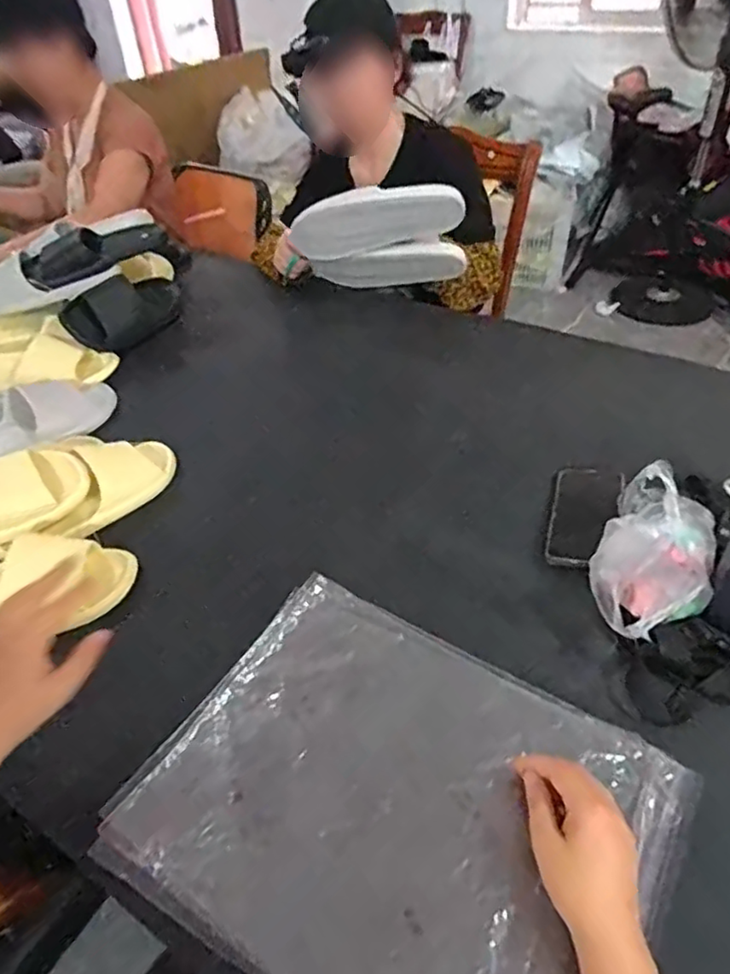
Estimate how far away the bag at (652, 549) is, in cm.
59.9
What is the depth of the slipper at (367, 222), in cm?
99.5
